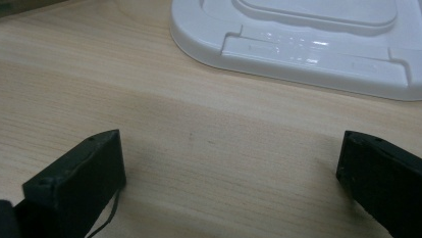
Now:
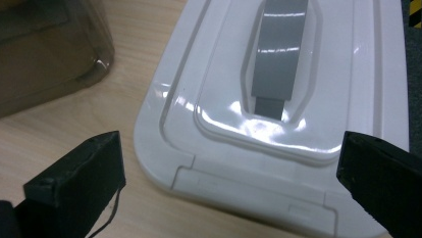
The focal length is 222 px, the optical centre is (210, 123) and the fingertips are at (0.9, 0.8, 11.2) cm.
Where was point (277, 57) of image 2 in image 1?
out of view
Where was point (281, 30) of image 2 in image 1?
out of view
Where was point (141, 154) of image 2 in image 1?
[182, 24]
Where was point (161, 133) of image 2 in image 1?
[201, 8]
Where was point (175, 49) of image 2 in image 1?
out of view
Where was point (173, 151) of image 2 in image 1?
[218, 21]
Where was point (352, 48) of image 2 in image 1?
out of view
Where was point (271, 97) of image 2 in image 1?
out of view
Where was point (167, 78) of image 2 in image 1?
out of view
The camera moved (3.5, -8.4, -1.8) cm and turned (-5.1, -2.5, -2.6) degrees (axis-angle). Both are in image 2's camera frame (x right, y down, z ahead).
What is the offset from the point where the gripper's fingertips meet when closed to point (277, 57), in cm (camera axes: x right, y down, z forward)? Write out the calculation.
In image 1: out of view, so can't triangulate
Estimated depth ≈ 13.4 cm
Right of the camera = (x - centre x) × depth / focal length = (277 - 210) × 13.4 / 222 = 4.0 cm
Down from the camera = (y - centre y) × depth / focal length = (57 - 123) × 13.4 / 222 = -4.0 cm
From the fingertips = (right, down, depth) - fingertips = (4.0, -4.0, 13.4) - (0.9, 0.8, 11.2) = (3.1, -4.8, 2.2) cm
Would closing now pinch that exact spot? no
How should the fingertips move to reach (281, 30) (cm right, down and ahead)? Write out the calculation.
In image 1: out of view, so can't triangulate
Estimated depth ≈ 13.5 cm
Right of the camera = (x - centre x) × depth / focal length = (281 - 210) × 13.5 / 222 = 4.3 cm
Down from the camera = (y - centre y) × depth / focal length = (30 - 123) × 13.5 / 222 = -5.7 cm
From the fingertips = (right, down, depth) - fingertips = (4.3, -5.7, 13.5) - (0.9, 0.8, 11.2) = (3.4, -6.5, 2.3) cm
Would closing now pinch that exact spot? no
